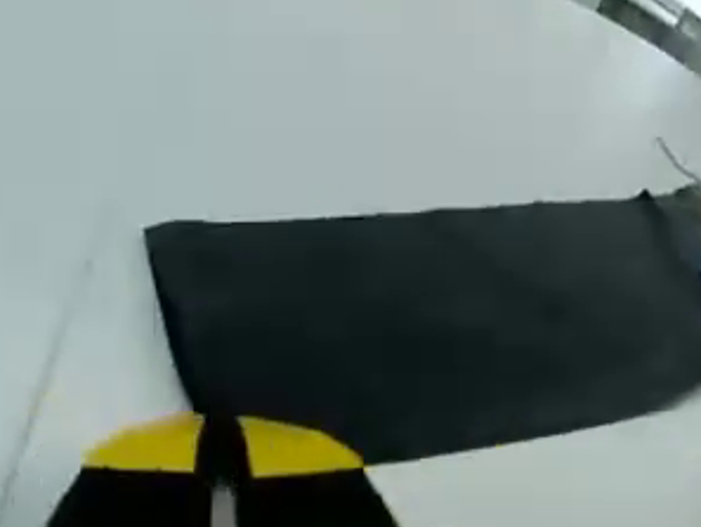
**Measured from the camera, is the surface at (562,369) farther than the surface at (246,126)? Answer yes or no.**
no

**I want to know how far the long dark grey sleeve @ (442,324) is from the camera. Answer in inches.**
roughly 7.1 in

**Which has the larger distance to the camera, the surface at (76,239) or the surface at (574,124)?**
the surface at (574,124)

**How far is the surface at (430,53) from me, looking through this camera in inches?**
roughly 13.9 in

**Quick one: depth of the surface at (57,308) in inches?**
roughly 5.2 in

